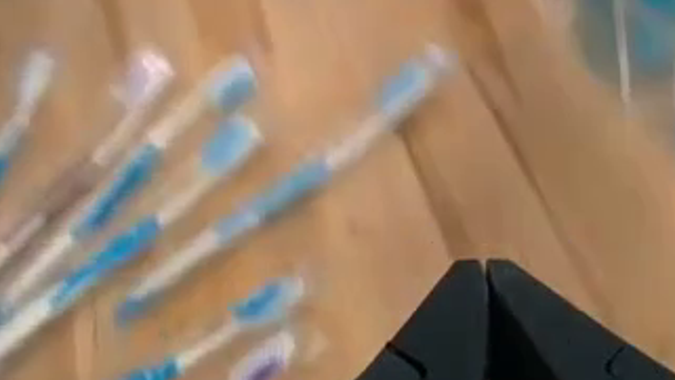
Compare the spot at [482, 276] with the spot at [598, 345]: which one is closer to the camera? the spot at [598, 345]
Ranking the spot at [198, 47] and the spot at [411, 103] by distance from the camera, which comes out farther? the spot at [198, 47]
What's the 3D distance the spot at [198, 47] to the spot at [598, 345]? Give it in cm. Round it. 36 cm
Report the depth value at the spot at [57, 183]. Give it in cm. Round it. 39 cm
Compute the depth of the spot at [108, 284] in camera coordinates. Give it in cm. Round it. 34 cm
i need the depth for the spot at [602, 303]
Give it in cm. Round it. 25 cm
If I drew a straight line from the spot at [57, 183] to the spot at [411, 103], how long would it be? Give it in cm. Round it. 20 cm
